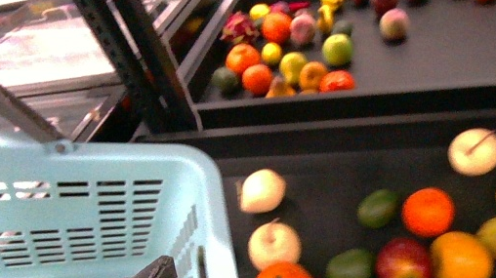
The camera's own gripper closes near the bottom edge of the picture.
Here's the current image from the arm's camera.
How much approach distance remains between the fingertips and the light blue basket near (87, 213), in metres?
0.21 m

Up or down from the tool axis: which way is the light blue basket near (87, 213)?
down

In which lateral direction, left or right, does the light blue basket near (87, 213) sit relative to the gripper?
left

